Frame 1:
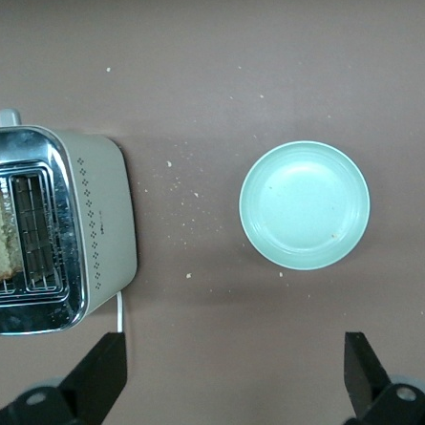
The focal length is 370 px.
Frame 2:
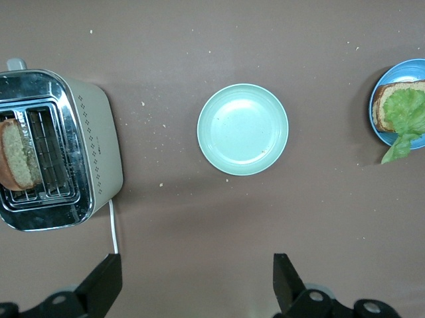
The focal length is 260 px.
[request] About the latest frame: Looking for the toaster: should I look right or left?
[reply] left
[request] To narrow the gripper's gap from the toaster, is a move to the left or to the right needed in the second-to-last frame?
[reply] left
